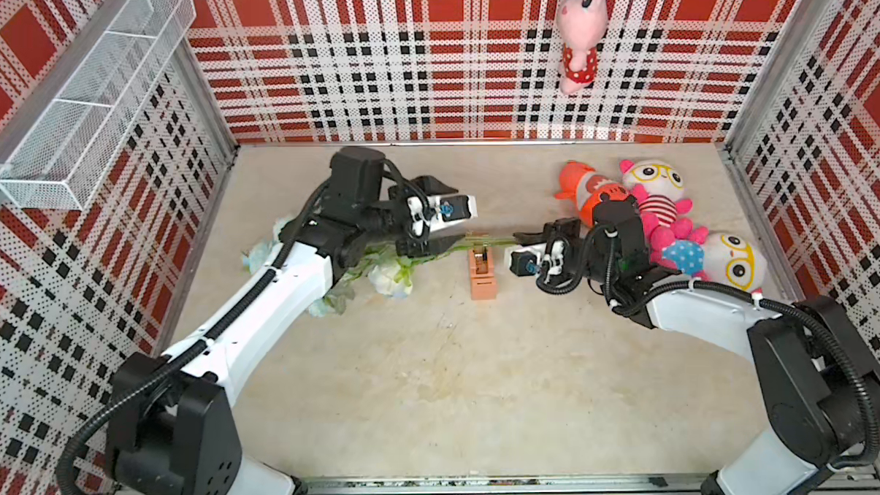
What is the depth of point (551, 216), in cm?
110.8
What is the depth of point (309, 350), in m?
0.930
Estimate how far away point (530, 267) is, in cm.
75.3
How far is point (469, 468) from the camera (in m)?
0.806
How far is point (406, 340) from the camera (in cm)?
93.8
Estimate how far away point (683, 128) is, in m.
1.247
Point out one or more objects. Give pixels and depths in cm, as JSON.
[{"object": "white wire mesh basket", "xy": [144, 36], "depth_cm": 79.6}, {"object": "pink hanging plush toy", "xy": [581, 13], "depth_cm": 91.4}]
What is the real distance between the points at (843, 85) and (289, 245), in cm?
95.7
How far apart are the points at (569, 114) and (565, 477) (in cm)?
76.5
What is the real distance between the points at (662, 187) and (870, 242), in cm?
34.5
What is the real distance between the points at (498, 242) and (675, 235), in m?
0.362
